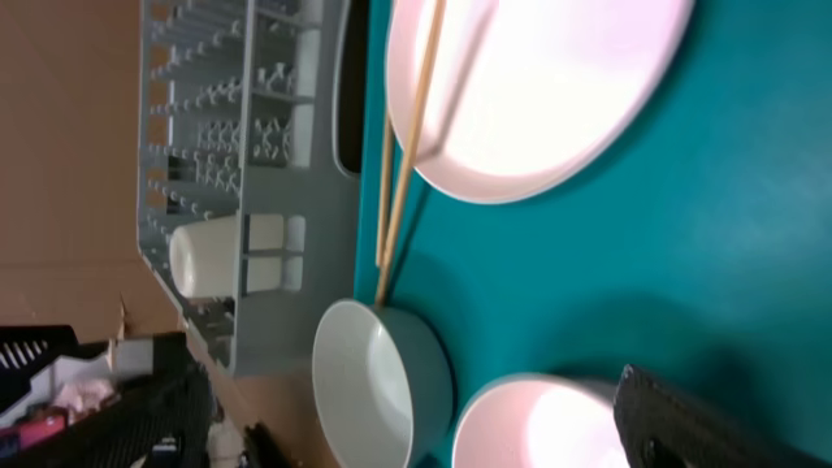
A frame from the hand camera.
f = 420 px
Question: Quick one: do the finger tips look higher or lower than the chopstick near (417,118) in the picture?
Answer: lower

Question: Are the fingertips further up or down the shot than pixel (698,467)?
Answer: up

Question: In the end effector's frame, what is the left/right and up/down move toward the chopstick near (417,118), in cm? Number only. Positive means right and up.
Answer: [0.2, 2.8]

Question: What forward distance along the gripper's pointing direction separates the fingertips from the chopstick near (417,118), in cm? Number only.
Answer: 18.6

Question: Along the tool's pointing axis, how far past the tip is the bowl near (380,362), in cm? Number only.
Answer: 18.8

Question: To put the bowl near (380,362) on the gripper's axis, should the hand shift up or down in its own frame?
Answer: down

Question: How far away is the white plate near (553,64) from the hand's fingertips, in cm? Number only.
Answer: 18.3

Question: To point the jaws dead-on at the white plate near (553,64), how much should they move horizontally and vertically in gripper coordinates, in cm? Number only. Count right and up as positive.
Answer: [7.0, 6.0]

